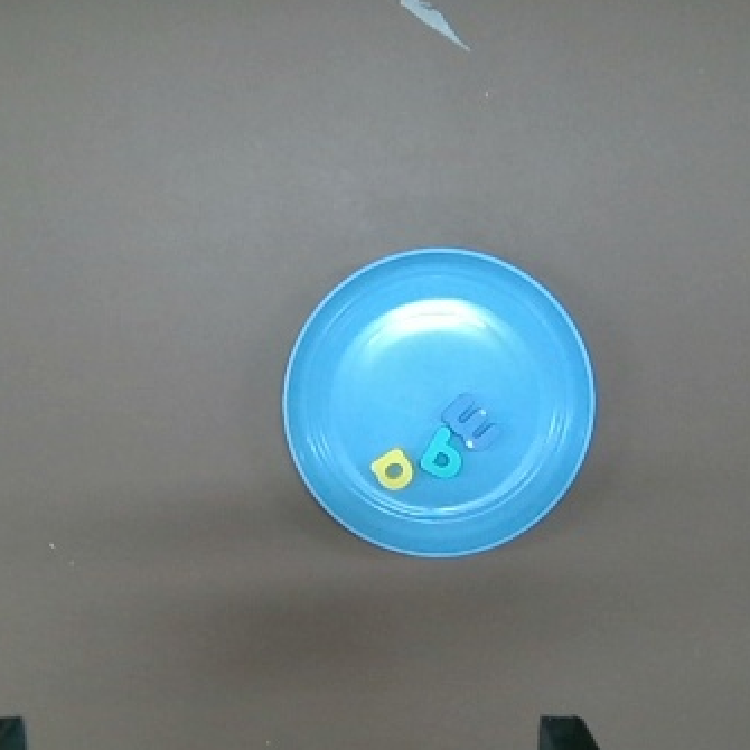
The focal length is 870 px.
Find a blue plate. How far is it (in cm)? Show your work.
Pixel: (439, 319)
Endpoints: (283, 404), (596, 404)
Span in pixels = 596 - 283 = 313 px
Actual span ≈ 19.9 cm
Distance = focal length × actual span / span in pixels = 870 × 19.9 / 313 = 55.3 cm
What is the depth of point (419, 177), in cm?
56.4
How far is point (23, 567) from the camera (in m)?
0.597
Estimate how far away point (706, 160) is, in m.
0.558
